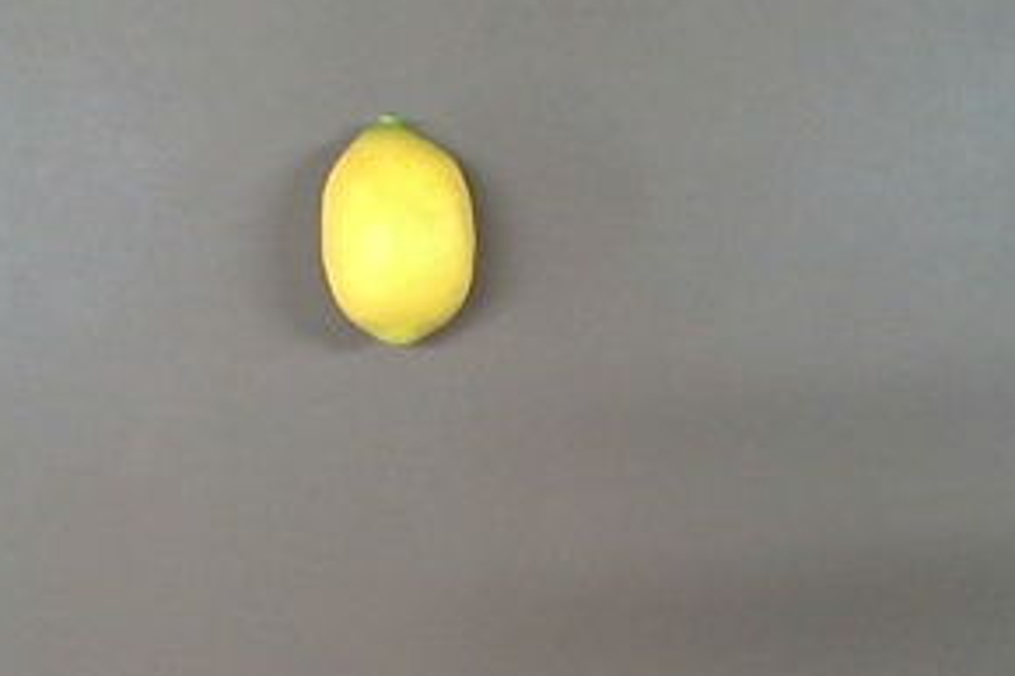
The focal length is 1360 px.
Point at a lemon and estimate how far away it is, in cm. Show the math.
Pixel: (393, 211)
Edge pixels: (399, 120), (399, 345)
Span in the image = 345 - 120 = 225 px
Actual span ≈ 9.1 cm
Distance from the camera = focal length * actual span / span in the image = 1360 * 9.1 / 225 = 55.0 cm
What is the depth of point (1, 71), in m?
0.58
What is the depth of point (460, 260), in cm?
54.4
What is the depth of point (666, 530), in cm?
61.0
